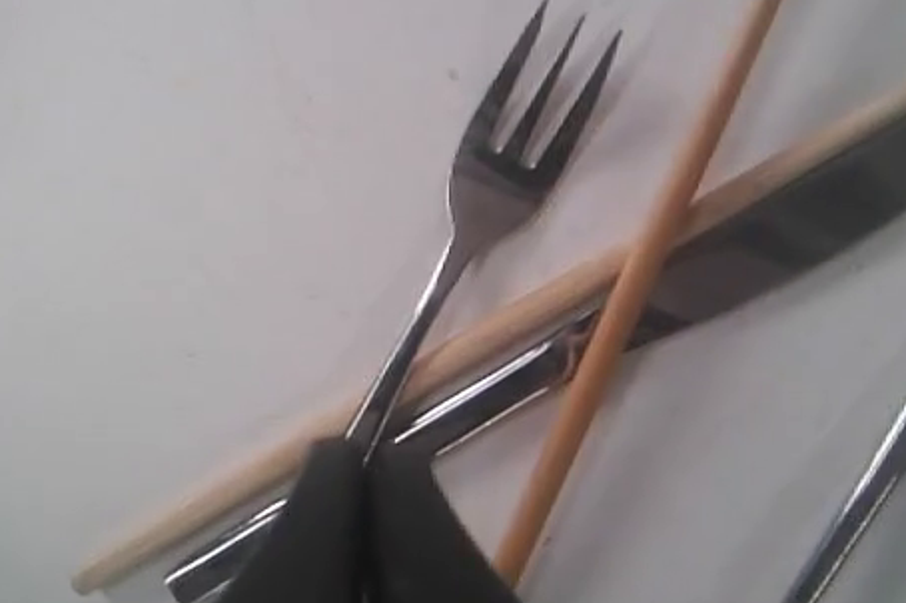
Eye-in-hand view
- Given the gripper's current pointing direction, how far ahead of the fingertips is the long spoon @ (883,470) (cm)? Format: JSON
- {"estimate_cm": 9.0}
- Given the gripper's current pointing direction, how far ahead of the fingertips is the steel fork @ (495,188) (cm)? Format: JSON
- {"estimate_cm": 12.1}
- Given the gripper's current pointing direction, how far ahead of the fingertips is the knife @ (803,208) (cm)? Format: JSON
- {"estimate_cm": 11.0}
- vertical gripper-frame offset to the steel fork @ (495,188) (cm)? Format: JSON Positive means up.
- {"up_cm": 2.1}
